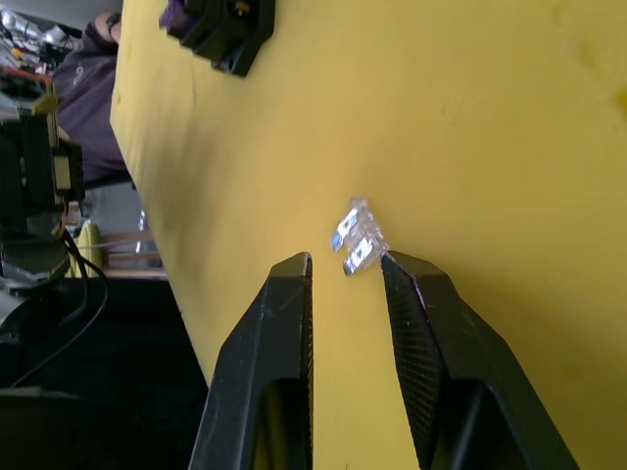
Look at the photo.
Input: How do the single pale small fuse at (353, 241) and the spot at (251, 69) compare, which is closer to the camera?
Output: single pale small fuse at (353, 241)
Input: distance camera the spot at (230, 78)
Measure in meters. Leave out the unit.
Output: 0.207
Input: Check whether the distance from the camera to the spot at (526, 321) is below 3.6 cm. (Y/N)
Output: N
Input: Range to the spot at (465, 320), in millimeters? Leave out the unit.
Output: 67
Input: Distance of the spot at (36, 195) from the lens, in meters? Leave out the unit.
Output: 0.210
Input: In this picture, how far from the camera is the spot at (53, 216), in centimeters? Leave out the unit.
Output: 22.1
